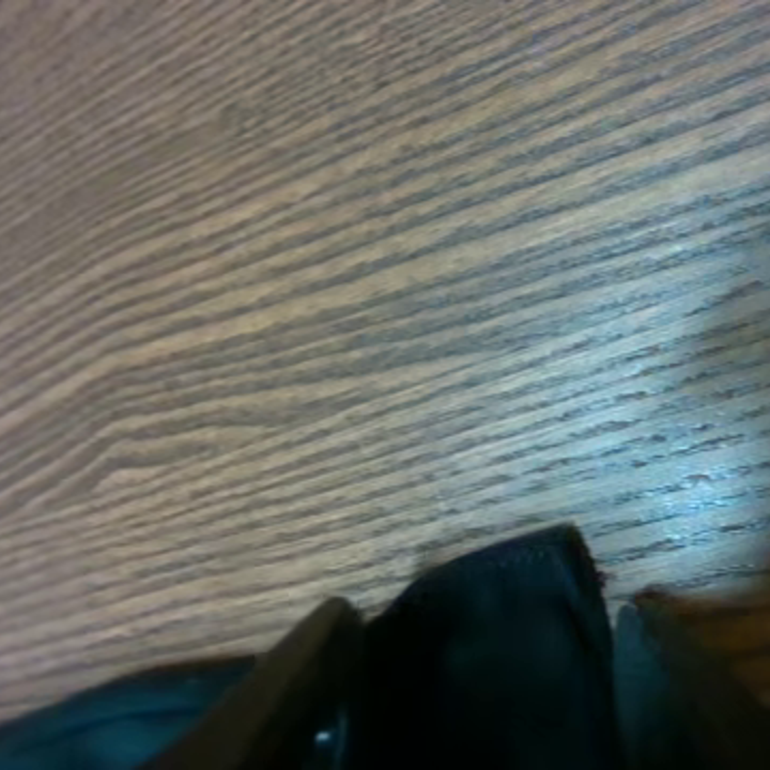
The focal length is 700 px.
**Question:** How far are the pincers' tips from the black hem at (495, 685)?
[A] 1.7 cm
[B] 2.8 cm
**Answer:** A

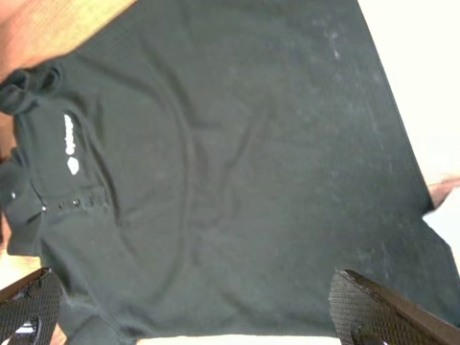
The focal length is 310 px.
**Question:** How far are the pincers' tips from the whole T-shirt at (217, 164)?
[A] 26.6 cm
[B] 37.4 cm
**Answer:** A

